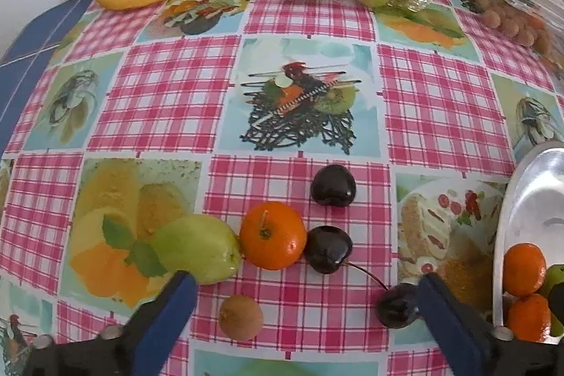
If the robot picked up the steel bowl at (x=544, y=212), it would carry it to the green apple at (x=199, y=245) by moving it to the left in the frame.
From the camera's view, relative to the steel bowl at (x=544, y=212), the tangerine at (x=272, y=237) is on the left.
